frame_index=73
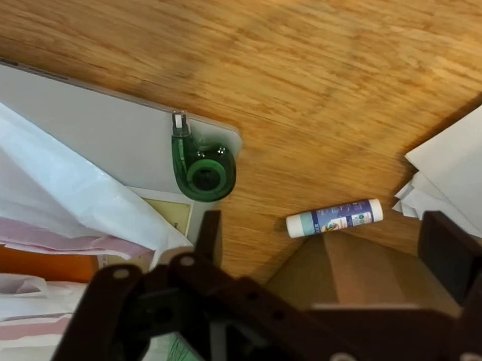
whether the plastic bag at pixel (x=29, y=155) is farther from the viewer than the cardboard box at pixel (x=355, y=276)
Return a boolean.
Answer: false
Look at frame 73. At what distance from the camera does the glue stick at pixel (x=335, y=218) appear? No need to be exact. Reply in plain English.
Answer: The camera's distance to the glue stick at pixel (x=335, y=218) comes out to 14 inches.
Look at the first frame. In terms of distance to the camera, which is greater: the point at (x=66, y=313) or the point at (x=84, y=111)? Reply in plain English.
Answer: Measured from the camera, the farther of the point at (x=66, y=313) and the point at (x=84, y=111) is the point at (x=66, y=313).
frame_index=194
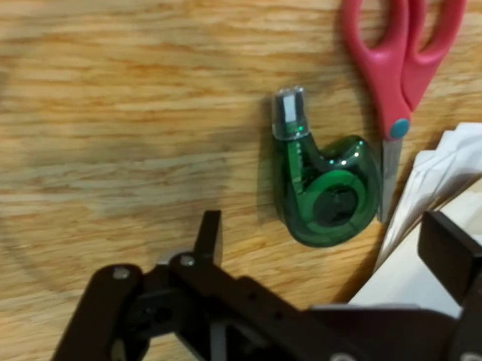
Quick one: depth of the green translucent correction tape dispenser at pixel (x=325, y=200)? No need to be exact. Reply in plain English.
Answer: The green translucent correction tape dispenser at pixel (x=325, y=200) is at a depth of 6 inches.
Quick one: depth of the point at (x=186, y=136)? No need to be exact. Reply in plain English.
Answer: Relative to the camera, the point at (x=186, y=136) sits at a depth of 6 inches.
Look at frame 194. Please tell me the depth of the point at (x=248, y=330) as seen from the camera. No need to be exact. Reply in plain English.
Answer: Measured from the camera, the point at (x=248, y=330) is 3 inches away.
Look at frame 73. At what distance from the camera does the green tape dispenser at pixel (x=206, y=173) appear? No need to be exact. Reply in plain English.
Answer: The z-distance from the camera to the green tape dispenser at pixel (x=206, y=173) is 12 inches.
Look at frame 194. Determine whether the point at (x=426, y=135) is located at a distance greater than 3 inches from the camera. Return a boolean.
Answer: true
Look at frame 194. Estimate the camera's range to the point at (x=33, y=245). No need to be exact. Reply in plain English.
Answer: From the lens, the point at (x=33, y=245) is about 6 inches away.
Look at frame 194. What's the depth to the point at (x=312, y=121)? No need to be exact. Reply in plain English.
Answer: Seen from the camera, the point at (x=312, y=121) lies at a depth of 6 inches.
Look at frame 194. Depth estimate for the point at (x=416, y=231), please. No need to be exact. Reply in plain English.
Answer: The distance between the lens and the point at (x=416, y=231) is 8 inches.
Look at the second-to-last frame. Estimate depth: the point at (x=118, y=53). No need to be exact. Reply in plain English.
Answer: The point at (x=118, y=53) sits 11 inches from the camera.
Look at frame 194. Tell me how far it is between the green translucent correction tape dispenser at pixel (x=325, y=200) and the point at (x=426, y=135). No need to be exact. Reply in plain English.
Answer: A string stretched from the green translucent correction tape dispenser at pixel (x=325, y=200) to the point at (x=426, y=135) would measure 3 inches.
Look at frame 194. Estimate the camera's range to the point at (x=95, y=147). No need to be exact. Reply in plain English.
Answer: Along the camera's viewing axis, the point at (x=95, y=147) is 5 inches out.
